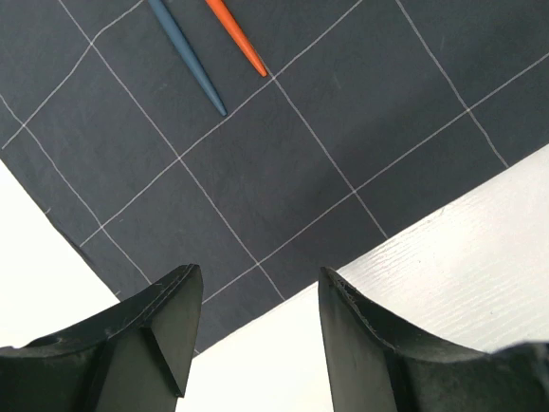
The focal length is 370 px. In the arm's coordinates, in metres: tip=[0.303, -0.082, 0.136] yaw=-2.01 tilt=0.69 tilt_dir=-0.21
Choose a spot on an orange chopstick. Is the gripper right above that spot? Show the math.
Orange chopstick: pixel (232, 24)
Going straight down, the gripper lands at: (295, 217)
Error right in the picture ≈ -0.045 m
Error up in the picture ≈ 0.128 m
Picture right, in the arm's axes = (cos(yaw), sin(yaw)) = (cos(-2.01), sin(-2.01)) = (-0.425, -0.905)
Picture up, in the arm's axes = (-sin(yaw), cos(yaw)) = (0.905, -0.425)
Move = error right × picture right + error up × picture up = -0.045 × (-0.425, -0.905) + 0.128 × (0.905, -0.425) = (0.135, -0.014) m
Goal = tip + move = (0.303, -0.082) + (0.135, -0.014) = (0.438, -0.096) m
Length of the move = √(0.135² + (-0.014)²) = 0.136 m
Lined up (within 0.02 m)? 0.136 ≥ 0.02, so no
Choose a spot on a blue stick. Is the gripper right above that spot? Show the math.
Blue stick: pixel (167, 23)
Going straight down, the gripper lands at: (295, 217)
Error right in the picture ≈ -0.090 m
Error up in the picture ≈ 0.130 m
Picture right, in the arm's axes = (cos(yaw), sin(yaw)) = (cos(-2.01), sin(-2.01)) = (-0.425, -0.905)
Picture up, in the arm's axes = (-sin(yaw), cos(yaw)) = (0.905, -0.425)
Move = error right × picture right + error up × picture up = -0.090 × (-0.425, -0.905) + 0.130 × (0.905, -0.425) = (0.156, 0.026) m
Goal = tip + move = (0.303, -0.082) + (0.156, 0.026) = (0.459, -0.056) m
Length of the move = √(0.156² + 0.026²) = 0.158 m
Lined up (within 0.02 m)? 0.158 ≥ 0.02, so no
